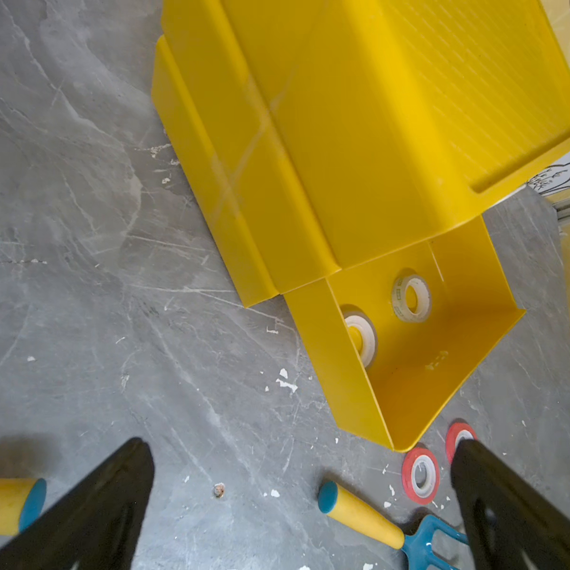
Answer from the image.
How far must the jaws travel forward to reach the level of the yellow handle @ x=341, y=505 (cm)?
10.6 centimeters along the approach axis.
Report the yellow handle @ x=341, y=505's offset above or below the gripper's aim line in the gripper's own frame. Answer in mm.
Move 213 millimeters down.
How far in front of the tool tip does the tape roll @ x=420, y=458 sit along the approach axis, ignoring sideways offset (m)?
0.175 meters in the pointing direction.
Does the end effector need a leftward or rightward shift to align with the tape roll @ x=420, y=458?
right
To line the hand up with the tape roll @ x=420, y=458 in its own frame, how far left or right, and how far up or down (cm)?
It's 14.1 centimeters right and 25.0 centimeters down in the gripper's frame.
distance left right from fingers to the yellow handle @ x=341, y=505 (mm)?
Roughly 39 millimeters right.
